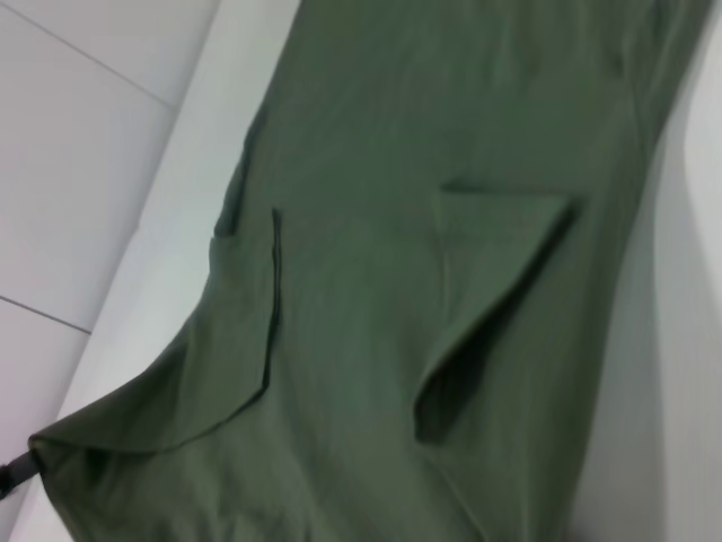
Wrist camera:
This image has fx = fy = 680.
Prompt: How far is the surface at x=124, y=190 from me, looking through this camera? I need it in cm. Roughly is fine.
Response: About 105 cm

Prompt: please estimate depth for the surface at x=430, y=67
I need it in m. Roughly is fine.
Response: About 0.47 m

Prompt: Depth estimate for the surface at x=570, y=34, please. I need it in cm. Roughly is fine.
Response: About 36 cm

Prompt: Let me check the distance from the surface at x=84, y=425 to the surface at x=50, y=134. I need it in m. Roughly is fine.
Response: About 0.58 m

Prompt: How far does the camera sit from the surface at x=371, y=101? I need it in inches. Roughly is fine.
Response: About 20 in

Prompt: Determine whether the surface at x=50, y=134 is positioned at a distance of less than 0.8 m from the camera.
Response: No

